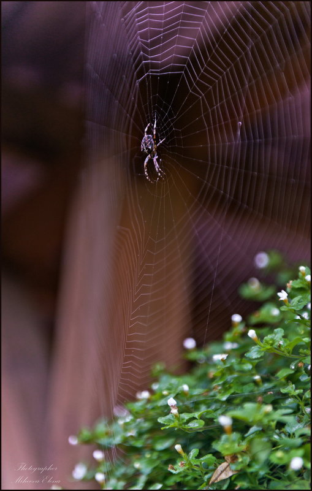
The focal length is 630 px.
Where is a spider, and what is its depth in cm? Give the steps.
Position in the image: (151, 151)
Edge pixels: (154, 181), (155, 114)
Span in pixels = sqrt((155 - 154)**2 + (181 - 114)**2) = 67 px
Actual span ~ 2.9 cm
Depth = focal length * actual span / span in pixels = 630 * 2.9 / 67 = 27.3 cm
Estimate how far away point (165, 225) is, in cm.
28.2
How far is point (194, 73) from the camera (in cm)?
24.8
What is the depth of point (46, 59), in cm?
26.6
